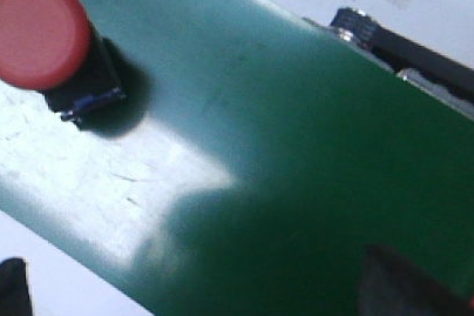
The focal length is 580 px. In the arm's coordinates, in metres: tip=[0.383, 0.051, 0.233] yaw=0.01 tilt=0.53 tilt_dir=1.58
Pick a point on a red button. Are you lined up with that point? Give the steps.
Red button: at (34, 34)
Spot straight below the gripper: (203, 267)
Offset right in the picture ≈ -0.050 m
Offset up in the picture ≈ 0.075 m
Picture right, in the arm's axes = (cos(yaw), sin(yaw)) = (cos(0.01), sin(0.01)) = (1.000, 0.010)
Picture up, in the arm's axes = (-sin(yaw), cos(yaw)) = (-0.010, 1.000)
Move = offset right × picture right + offset up × picture up = -0.050 × (1.000, 0.010) + 0.075 × (-0.010, 1.000) = (-0.051, 0.074) m
New position = tip + move = (0.383, 0.051) + (-0.051, 0.074) = (0.332, 0.125) m
Length of the move = √((-0.051)² + 0.074²) = 0.090 m
Lined up (within 0.02 m)? 0.090 ≥ 0.02, so no
